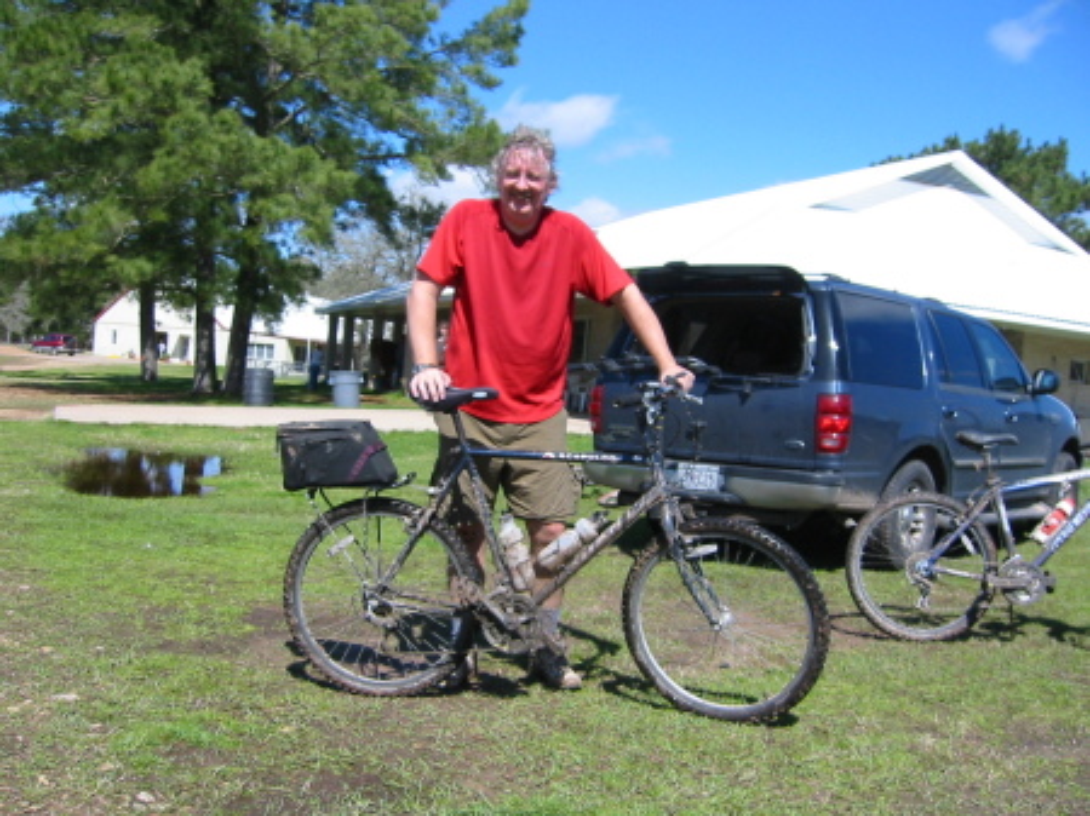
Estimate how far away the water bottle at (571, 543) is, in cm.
396.7
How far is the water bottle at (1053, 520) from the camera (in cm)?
547.3
